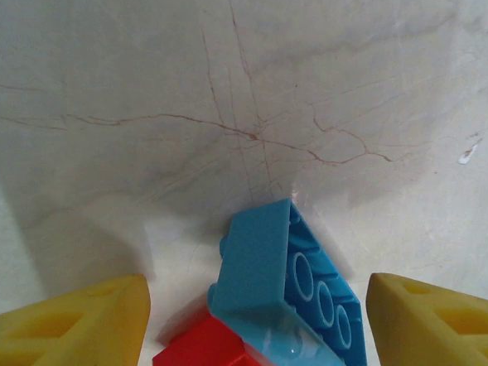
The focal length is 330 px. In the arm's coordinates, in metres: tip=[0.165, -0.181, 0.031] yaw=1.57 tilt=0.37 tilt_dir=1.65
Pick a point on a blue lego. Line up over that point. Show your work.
Blue lego: pixel (280, 293)
Spot straight below the gripper: (257, 291)
Gap right in the picture ≈ -0.002 m
Gap up in the picture ≈ 0.016 m
Picture right, in the arm's axes = (cos(yaw), sin(yaw)) = (cos(1.57), sin(1.57)) = (0.001, 1.000)
Picture up, in the arm's axes = (-sin(yaw), cos(yaw)) = (-1.000, 0.001)
Move = gap right × picture right + gap up × picture up = -0.002 × (0.001, 1.000) + 0.016 × (-1.000, 0.001) = (-0.016, -0.002) m
New position = tip + move = (0.165, -0.181) + (-0.016, -0.002) = (0.149, -0.183) m
Distance to move = √((-0.016)² + (-0.002)²) = 0.016 m
Lined up before the move (within 0.02 m)? 0.016 < 0.02, so yes
